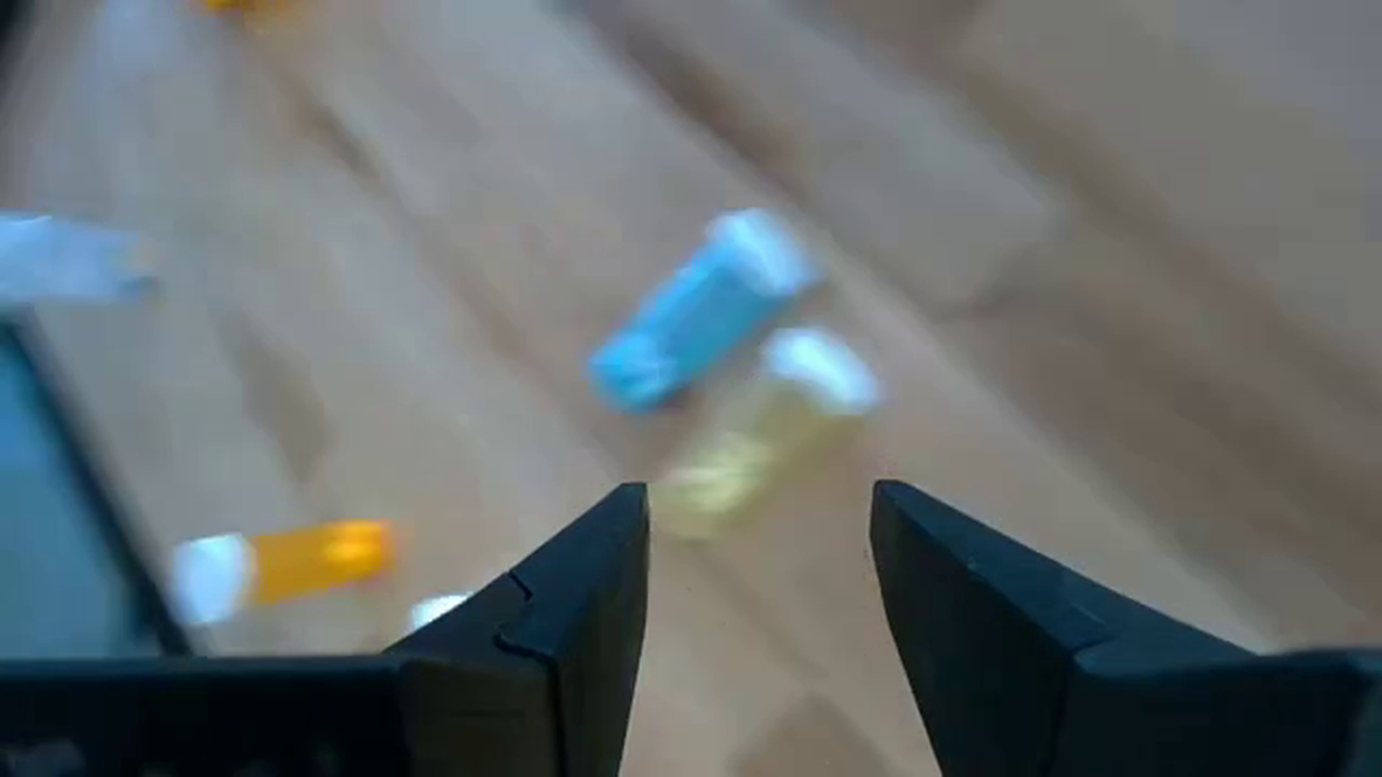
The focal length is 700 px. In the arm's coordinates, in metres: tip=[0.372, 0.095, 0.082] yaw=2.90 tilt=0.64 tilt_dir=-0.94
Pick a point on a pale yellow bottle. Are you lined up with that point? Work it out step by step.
Pale yellow bottle: pixel (813, 391)
Going straight down, the gripper lands at: (909, 467)
Error right in the picture ~ -0.020 m
Error up in the picture ~ 0.020 m
Picture right, in the arm's axes = (cos(yaw), sin(yaw)) = (cos(2.90), sin(2.90)) = (-0.971, 0.239)
Picture up, in the arm's axes = (-sin(yaw), cos(yaw)) = (-0.239, -0.971)
Move = error right * picture right + error up * picture up = -0.020 * (-0.971, 0.239) + 0.020 * (-0.239, -0.971) = (0.015, -0.024) m
Target = tip + move = (0.372, 0.095) + (0.015, -0.024) = (0.387, 0.071) m
Length of the move = sqrt(0.015**2 + (-0.024)**2) = 0.028 m
Lined up (within 0.02 m)? 0.028 >= 0.02, so no
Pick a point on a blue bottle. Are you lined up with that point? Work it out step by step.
Blue bottle: pixel (746, 273)
Going straight down, the gripper lands at: (909, 467)
Error right in the picture ~ -0.038 m
Error up in the picture ~ 0.051 m
Picture right, in the arm's axes = (cos(yaw), sin(yaw)) = (cos(2.90), sin(2.90)) = (-0.971, 0.239)
Picture up, in the arm's axes = (-sin(yaw), cos(yaw)) = (-0.239, -0.971)
Move = error right * picture right + error up * picture up = -0.038 * (-0.971, 0.239) + 0.051 * (-0.239, -0.971) = (0.025, -0.059) m
Target = tip + move = (0.372, 0.095) + (0.025, -0.059) = (0.397, 0.036) m
Length of the move = sqrt(0.025**2 + (-0.059)**2) = 0.064 m
Lined up (within 0.02 m)? 0.064 >= 0.02, so no
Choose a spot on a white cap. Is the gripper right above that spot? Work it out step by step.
White cap: pixel (212, 560)
Going straight down, the gripper lands at: (909, 467)
Error right in the picture ~ -0.193 m
Error up in the picture ~ -0.032 m
Picture right, in the arm's axes = (cos(yaw), sin(yaw)) = (cos(2.90), sin(2.90)) = (-0.971, 0.239)
Picture up, in the arm's axes = (-sin(yaw), cos(yaw)) = (-0.239, -0.971)
Move = error right * picture right + error up * picture up = -0.193 * (-0.971, 0.239) + (-0.032) * (-0.239, -0.971) = (0.195, -0.015) m
Target = tip + move = (0.372, 0.095) + (0.195, -0.015) = (0.567, 0.080) m
Length of the move = sqrt(0.195**2 + (-0.015)**2) = 0.196 m
Lined up (within 0.02 m)? 0.196 >= 0.02, so no
